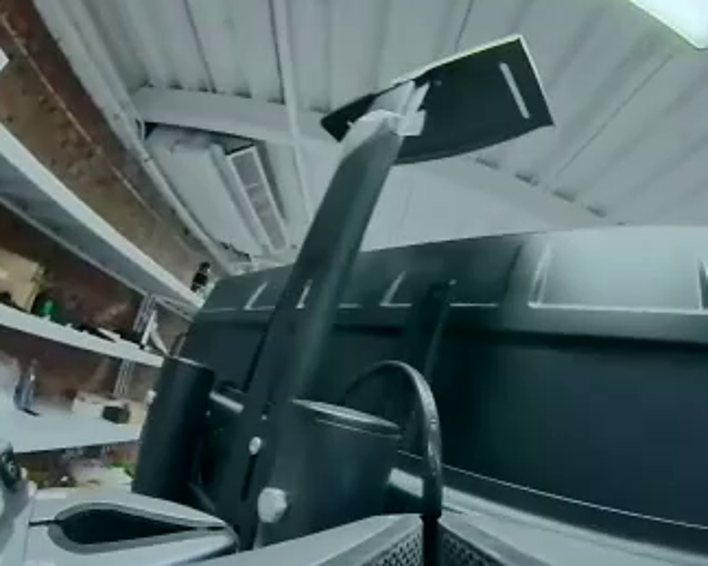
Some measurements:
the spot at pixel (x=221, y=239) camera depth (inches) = 113.2
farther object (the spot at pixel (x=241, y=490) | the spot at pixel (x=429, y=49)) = spot at pixel (x=429, y=49)
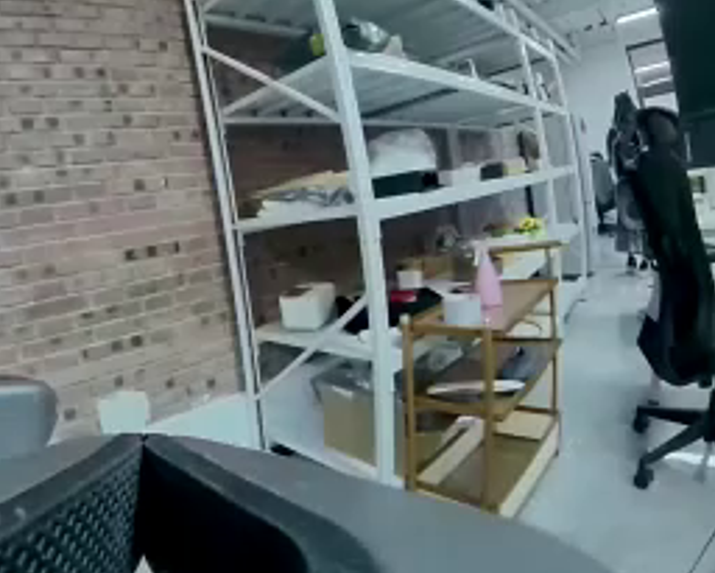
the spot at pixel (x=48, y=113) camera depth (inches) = 36.3
